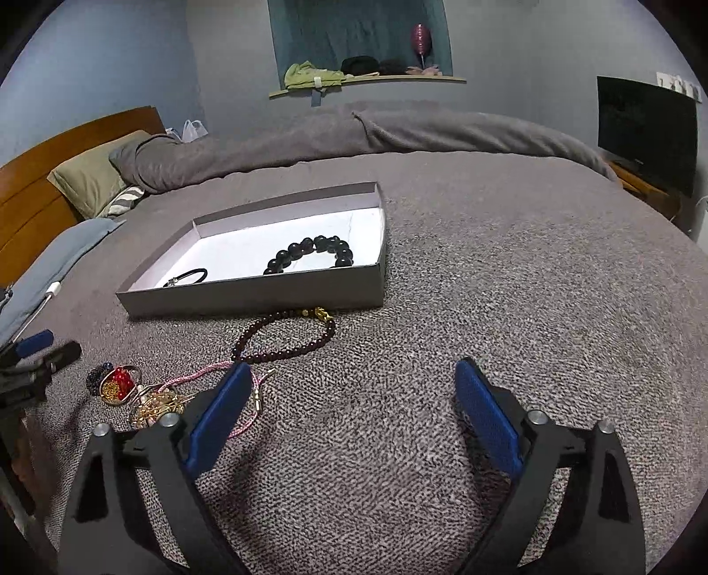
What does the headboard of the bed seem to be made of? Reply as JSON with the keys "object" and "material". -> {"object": "headboard", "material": "wood"}
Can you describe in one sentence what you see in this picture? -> A bed with a textured grey cover holds a shallow open box with bracelets in and beside it, with gripper fingers in the foreground and pillows, a window and a dark screen in the background.
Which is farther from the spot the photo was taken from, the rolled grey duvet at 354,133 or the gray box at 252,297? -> the rolled grey duvet
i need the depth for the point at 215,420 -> about 7.3 cm
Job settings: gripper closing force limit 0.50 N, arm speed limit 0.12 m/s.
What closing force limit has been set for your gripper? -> 0.50 N
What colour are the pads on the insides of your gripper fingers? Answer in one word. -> Blue
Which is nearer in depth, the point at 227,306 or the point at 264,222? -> the point at 227,306
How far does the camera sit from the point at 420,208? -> about 32.4 cm
